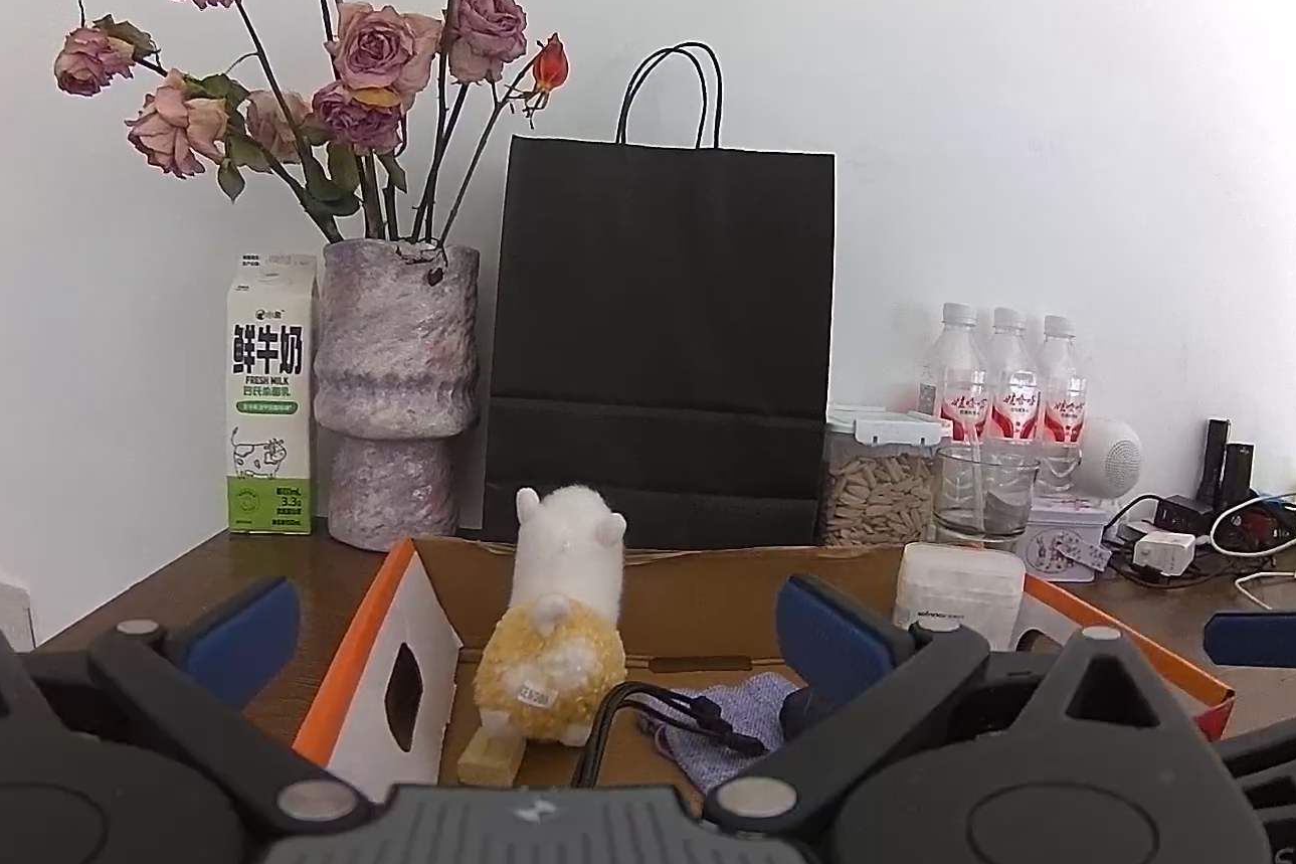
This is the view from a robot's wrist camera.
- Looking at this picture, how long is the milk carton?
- 22.9 centimeters
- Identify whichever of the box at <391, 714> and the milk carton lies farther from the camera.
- the milk carton
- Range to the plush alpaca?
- 25.0 centimeters
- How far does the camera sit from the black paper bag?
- 54.3 centimeters
